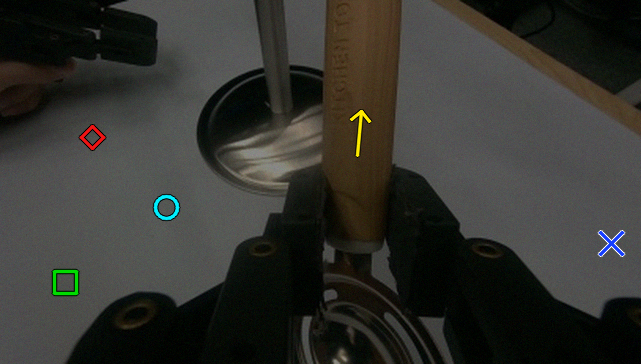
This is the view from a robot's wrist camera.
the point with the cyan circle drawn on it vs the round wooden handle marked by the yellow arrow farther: point with the cyan circle drawn on it
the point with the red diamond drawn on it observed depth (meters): 0.29
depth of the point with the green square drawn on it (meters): 0.22
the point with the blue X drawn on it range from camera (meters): 0.24
